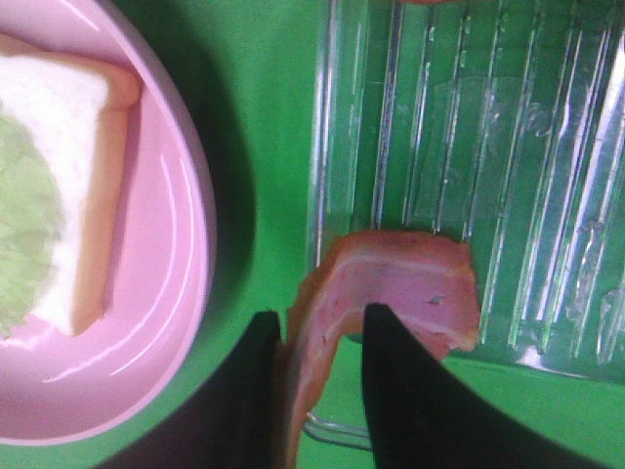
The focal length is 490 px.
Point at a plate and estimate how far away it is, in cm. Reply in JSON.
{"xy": [68, 388], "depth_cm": 22.1}
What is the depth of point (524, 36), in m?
0.158
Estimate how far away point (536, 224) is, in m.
0.174
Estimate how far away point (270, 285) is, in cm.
20.2
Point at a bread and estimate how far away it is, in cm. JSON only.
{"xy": [72, 102], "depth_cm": 16.5}
